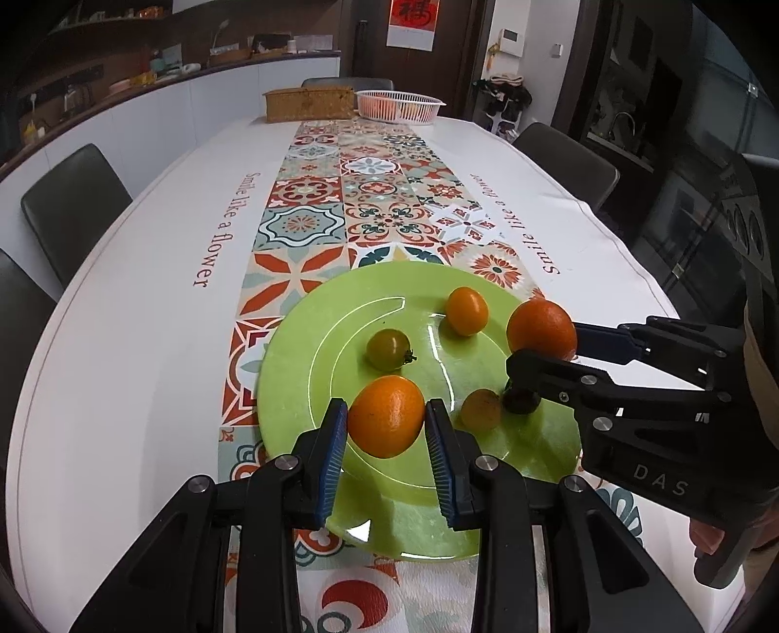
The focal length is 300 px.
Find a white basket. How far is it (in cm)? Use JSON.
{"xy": [388, 106], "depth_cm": 65.6}
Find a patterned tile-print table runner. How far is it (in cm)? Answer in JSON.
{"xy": [361, 192], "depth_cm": 36.9}
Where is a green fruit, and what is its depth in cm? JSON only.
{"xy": [388, 350], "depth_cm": 18.5}
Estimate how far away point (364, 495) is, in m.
0.141
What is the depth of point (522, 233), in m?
0.351
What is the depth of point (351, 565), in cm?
12.5
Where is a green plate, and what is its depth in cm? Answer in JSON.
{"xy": [385, 511], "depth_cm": 13.5}
